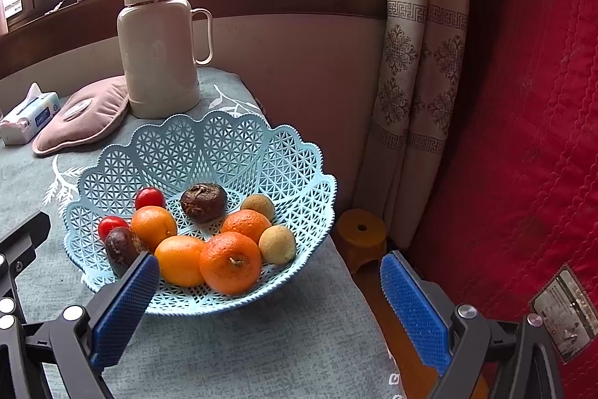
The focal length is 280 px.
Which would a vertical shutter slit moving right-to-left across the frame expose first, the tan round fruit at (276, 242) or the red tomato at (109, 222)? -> the tan round fruit
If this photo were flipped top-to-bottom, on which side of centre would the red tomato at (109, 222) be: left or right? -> left
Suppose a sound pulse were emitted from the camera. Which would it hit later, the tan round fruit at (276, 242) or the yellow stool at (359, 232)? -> the yellow stool
